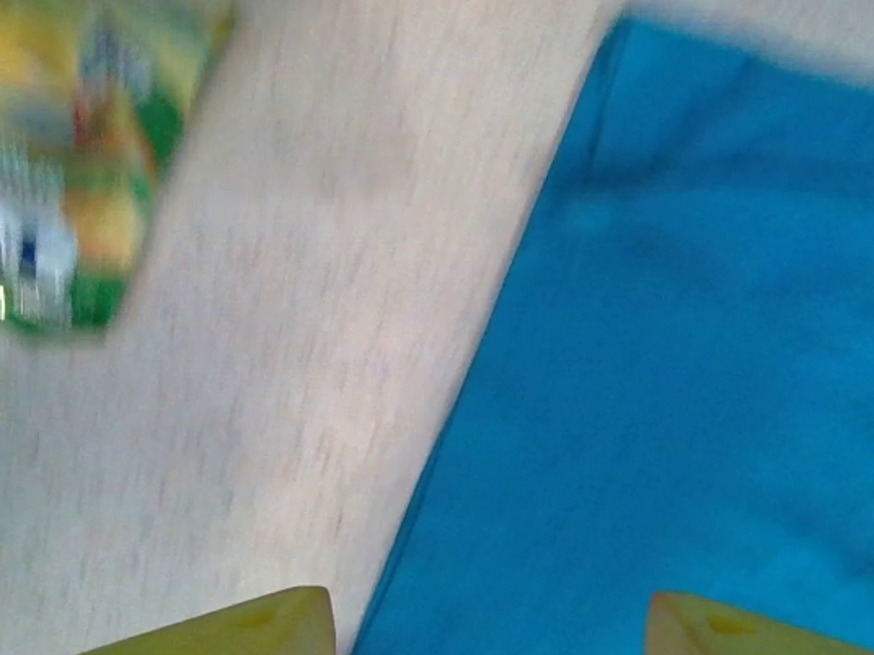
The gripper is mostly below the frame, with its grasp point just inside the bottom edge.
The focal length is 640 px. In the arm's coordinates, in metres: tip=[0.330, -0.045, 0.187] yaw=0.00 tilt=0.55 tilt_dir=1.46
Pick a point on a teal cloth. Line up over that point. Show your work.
Teal cloth: at (731, 398)
Spot straight below the gripper: (461, 502)
Gap right in the picture ~ 0.118 m
Gap up in the picture ~ 0.046 m
Picture right, in the arm's axes = (cos(yaw), sin(yaw)) = (cos(0.00), sin(0.00)) = (1.000, 0.000)
Picture up, in the arm's axes = (-sin(yaw), cos(yaw)) = (0.000, 1.000)
Move = gap right * picture right + gap up * picture up = 0.118 * (1.000, 0.000) + 0.046 * (0.000, 1.000) = (0.118, 0.046) m
Target = tip + move = (0.330, -0.045) + (0.118, 0.046) = (0.448, 0.001) m
Distance to move = sqrt(0.118**2 + 0.046**2) = 0.127 m
Lined up to begin with (within 0.02 m)? 0.127 >= 0.02, so no
